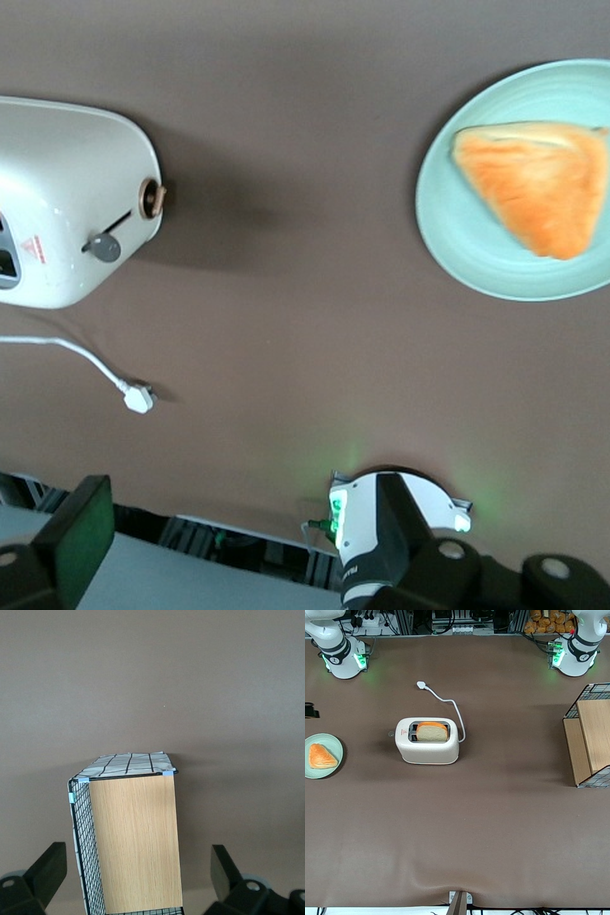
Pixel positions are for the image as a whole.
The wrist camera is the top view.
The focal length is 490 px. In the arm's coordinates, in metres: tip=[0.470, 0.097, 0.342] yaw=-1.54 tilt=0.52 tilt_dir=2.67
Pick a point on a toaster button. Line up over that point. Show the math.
Toaster button: at (155, 196)
Spot straight below the gripper: (371, 159)
Error right in the image: about -0.193 m
Error up in the image: about -0.035 m
Image right, in the arm's axes = (cos(yaw), sin(yaw)) = (cos(-1.54), sin(-1.54)) = (0.031, -1.000)
Image up, in the arm's axes = (-sin(yaw), cos(yaw)) = (1.000, 0.031)
Move = error right * image right + error up * image up = -0.193 * (0.031, -1.000) + (-0.035) * (1.000, 0.031) = (-0.041, 0.192) m
Goal = tip + move = (0.470, 0.097) + (-0.041, 0.192) = (0.429, 0.289) m
Length of the move = sqrt((-0.041)^2 + 0.192^2) = 0.196 m
Already lined up (within 0.02 m)? 0.196 >= 0.02, so no
